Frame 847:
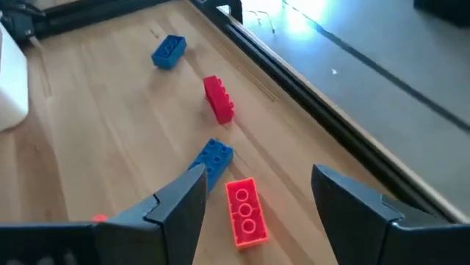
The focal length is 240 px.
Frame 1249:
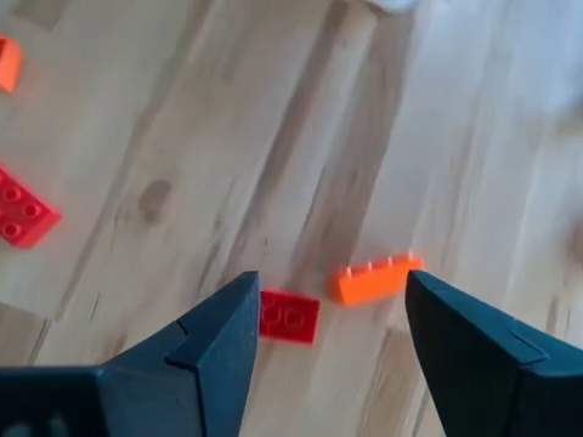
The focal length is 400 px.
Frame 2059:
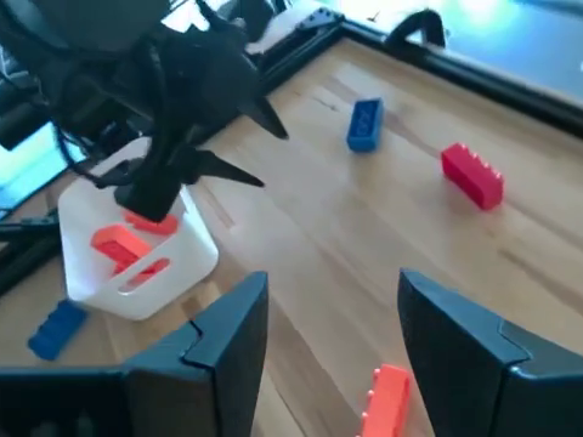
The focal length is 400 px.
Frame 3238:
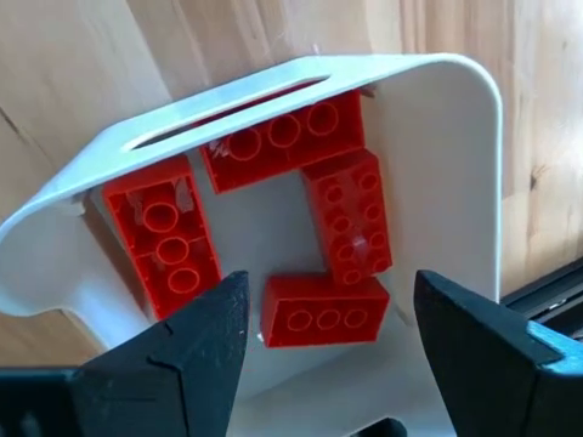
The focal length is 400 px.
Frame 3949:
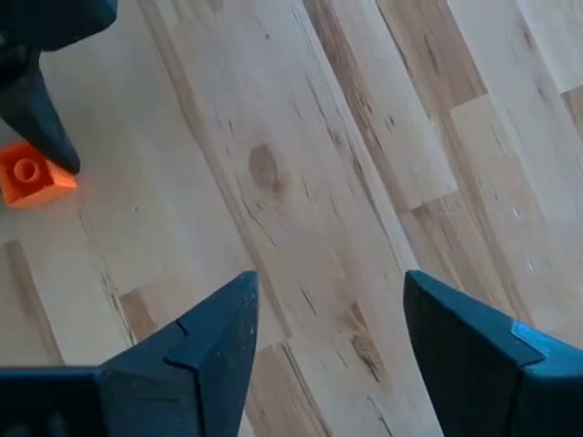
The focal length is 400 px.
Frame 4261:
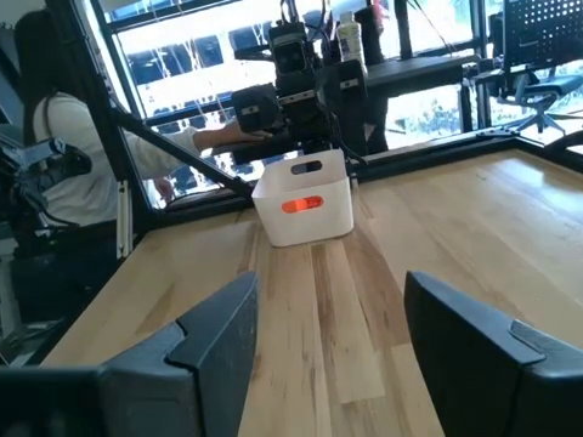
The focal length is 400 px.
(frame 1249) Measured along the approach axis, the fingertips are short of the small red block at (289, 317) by 0.141 m.
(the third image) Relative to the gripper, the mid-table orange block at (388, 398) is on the right.
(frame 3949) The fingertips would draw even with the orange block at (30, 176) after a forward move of 0.113 m.
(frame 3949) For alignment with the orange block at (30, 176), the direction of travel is left.
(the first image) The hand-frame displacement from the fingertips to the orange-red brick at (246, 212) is 0.003 m left, 0.106 m down and 0.106 m forward.
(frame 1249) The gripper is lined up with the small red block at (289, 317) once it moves 0.017 m left and 0.106 m down.
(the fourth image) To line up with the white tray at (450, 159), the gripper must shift right.
